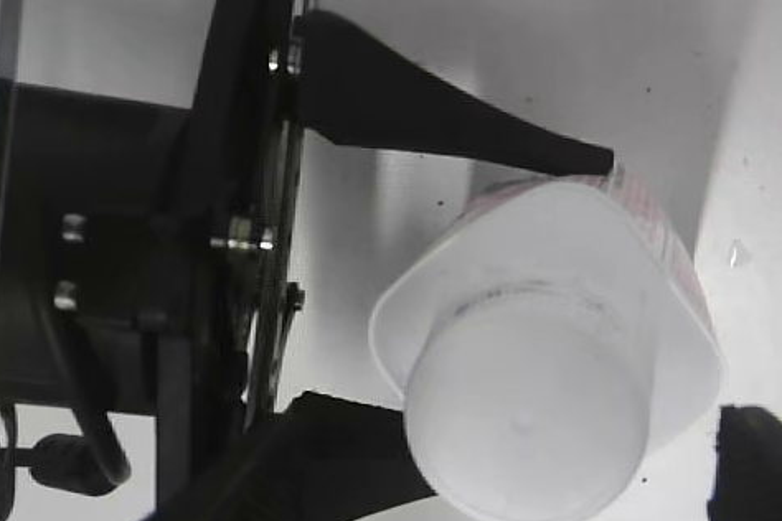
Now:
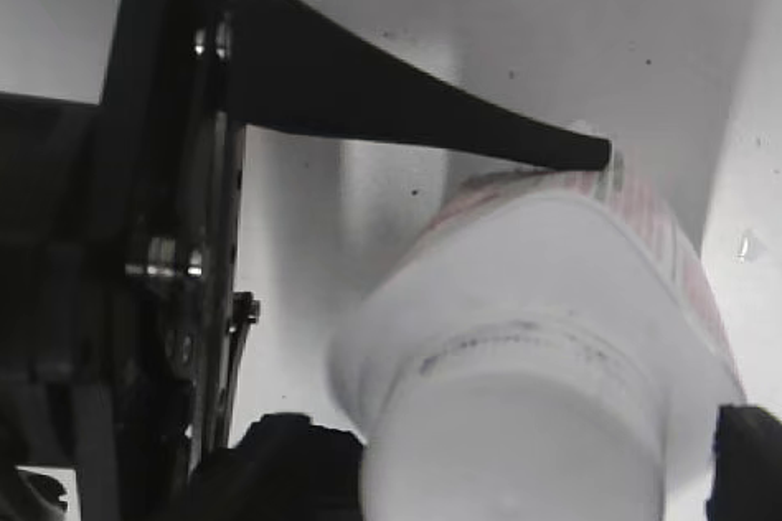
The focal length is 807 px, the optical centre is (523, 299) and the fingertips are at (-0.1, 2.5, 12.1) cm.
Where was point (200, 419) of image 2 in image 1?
[255, 384]
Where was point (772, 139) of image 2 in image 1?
[757, 158]
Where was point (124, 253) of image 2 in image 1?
[210, 228]
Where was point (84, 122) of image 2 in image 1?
[180, 121]
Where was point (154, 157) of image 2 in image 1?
[233, 154]
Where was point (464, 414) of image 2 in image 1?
[490, 345]
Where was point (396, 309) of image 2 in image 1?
[433, 273]
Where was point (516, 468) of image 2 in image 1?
[531, 390]
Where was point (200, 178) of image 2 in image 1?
[268, 174]
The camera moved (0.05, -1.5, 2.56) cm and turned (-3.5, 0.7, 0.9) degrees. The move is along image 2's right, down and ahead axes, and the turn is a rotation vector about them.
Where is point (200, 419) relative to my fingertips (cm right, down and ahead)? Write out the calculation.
Same point in image 1: (255, 384)
Lens distortion: small
Corrected for the turn = (255, 384) rotated by (3.5, -0.7, -0.9) degrees = (246, 339)
Parallax in y = 339 - 419 = -80 px
Pixels from centre = 339 - 299 = 40 px
Depth = (focal length * move down - pixels from centre * move ahead) / parallax = (807 * (-1.5) - 40 * 2.56) / (-80) = (-1210.5 - 102.4) / (-80) = -1312.9 / (-80) = 16.4 cm
Right of the camera = (x - centre x) * depth / focal length = (200 - 523) * 16.4 / 807 = -6.6 cm
Down from the camera = (y - centre y) * depth / focal length = (419 - 299) * 16.4 / 807 = 2.4 cm
Offset = (right, down, depth) - fingertips = (-6.6, 2.4, 16.4) - (-0.1, 2.5, 12.1) = (-6.5, -0.1, 4.3) cm
Is that point where the fingertips would close? no
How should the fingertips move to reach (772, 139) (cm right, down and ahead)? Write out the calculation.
Same point in image 1: (757, 158)
Lens distortion: small
Corrected for the turn = (757, 158) rotated by (3.5, -0.7, -0.9) degrees = (747, 104)
Parallax in y = 104 - 139 = -35 px
Pixels from centre = 104 - 299 = -195 px
Depth = (focal length * move down - pixels from centre * move ahead) / parallax = (807 * (-1.5) - (-195) * 2.56) / (-35) = (-1210.5 - (-499.2)) / (-35) = -711.3 / (-35) = 20.3 cm
Right of the camera = (x - centre x) * depth / focal length = (772 - 523) * 20.3 / 807 = 6.3 cm
Down from the camera = (y - centre y) * depth / focal length = (139 - 299) * 20.3 / 807 = -4.0 cm
Offset = (right, down, depth) - fingertips = (6.3, -4.0, 20.3) - (-0.1, 2.5, 12.1) = (6.4, -6.5, 8.2) cm
Is that point where the fingertips would close? no
